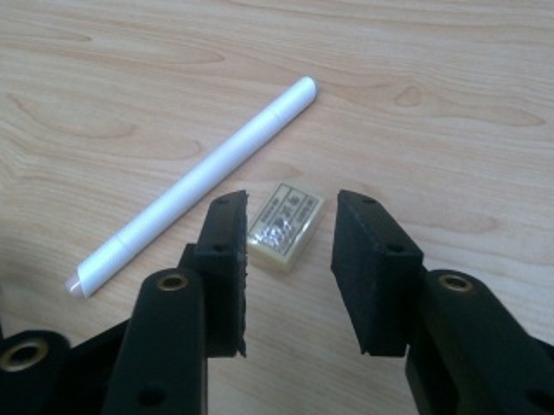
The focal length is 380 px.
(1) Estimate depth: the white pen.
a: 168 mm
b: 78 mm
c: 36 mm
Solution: a: 168 mm
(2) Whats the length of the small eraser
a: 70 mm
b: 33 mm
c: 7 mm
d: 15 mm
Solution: b: 33 mm
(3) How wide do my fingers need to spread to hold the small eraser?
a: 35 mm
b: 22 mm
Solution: b: 22 mm
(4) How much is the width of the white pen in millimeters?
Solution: 12 mm
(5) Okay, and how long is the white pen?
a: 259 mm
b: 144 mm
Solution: b: 144 mm
